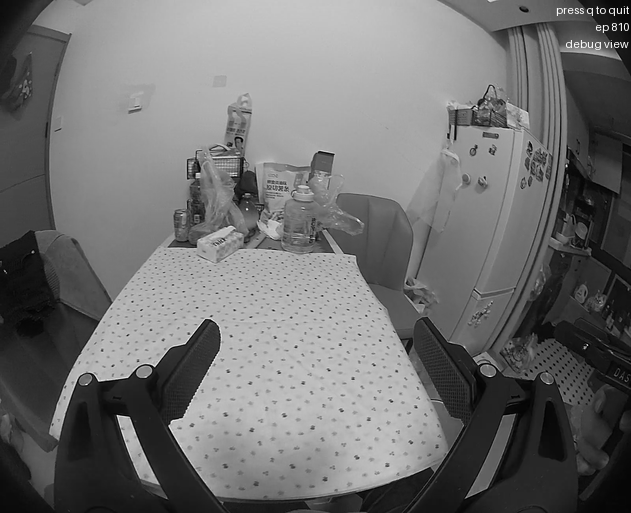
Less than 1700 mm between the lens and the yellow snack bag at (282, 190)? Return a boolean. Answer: True
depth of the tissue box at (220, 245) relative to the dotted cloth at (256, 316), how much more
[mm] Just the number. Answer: 181
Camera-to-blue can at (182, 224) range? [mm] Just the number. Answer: 774
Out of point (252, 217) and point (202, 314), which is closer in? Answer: point (202, 314)
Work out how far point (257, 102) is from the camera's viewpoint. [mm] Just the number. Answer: 994
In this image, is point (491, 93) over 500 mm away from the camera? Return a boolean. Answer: True
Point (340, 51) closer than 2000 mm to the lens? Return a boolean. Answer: True
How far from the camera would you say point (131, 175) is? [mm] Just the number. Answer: 991
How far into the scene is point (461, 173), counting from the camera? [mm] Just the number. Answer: 1127
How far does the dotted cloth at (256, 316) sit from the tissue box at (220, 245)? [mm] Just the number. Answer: 290
